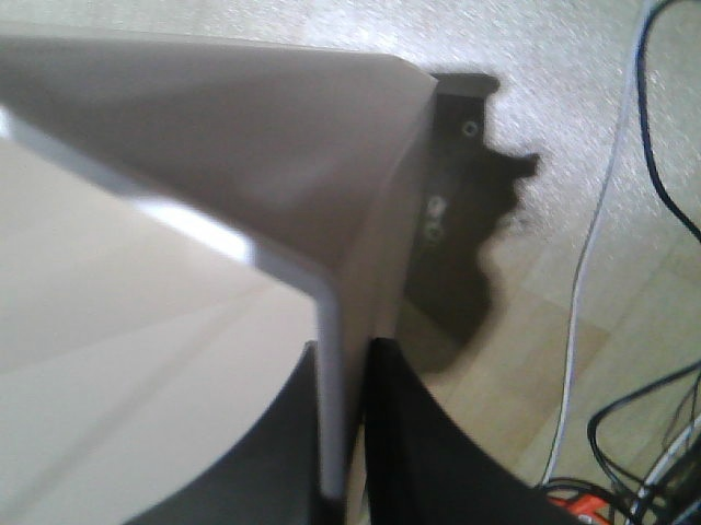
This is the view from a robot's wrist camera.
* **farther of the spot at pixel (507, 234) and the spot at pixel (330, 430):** spot at pixel (507, 234)
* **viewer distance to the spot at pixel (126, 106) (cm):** 12.8
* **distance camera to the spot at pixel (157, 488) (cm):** 25.5
